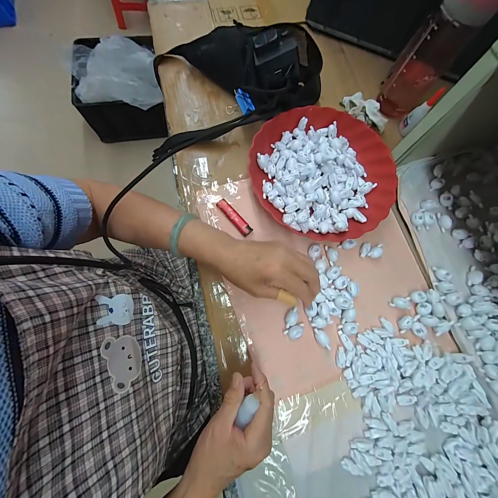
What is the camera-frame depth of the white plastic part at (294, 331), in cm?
33.8
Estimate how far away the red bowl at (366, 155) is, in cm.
38.8
